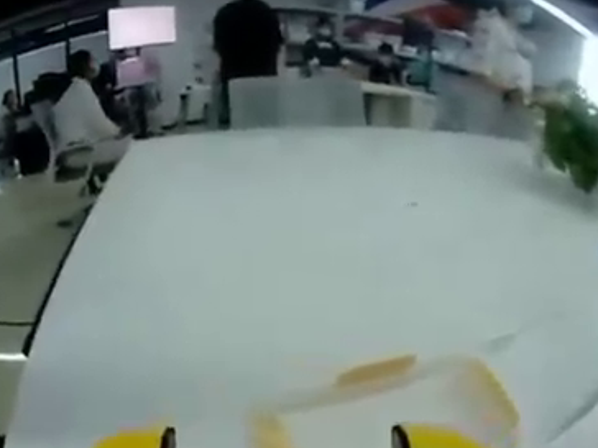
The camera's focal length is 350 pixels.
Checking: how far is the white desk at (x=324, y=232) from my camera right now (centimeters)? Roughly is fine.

Around 44 centimeters.

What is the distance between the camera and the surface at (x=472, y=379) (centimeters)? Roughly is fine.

Close to 24 centimeters.

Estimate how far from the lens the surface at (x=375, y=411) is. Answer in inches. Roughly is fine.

8 inches, roughly.

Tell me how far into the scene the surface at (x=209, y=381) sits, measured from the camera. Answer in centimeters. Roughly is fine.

Around 23 centimeters.

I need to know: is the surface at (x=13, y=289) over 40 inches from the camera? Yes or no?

yes

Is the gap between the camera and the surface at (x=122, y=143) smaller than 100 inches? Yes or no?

yes

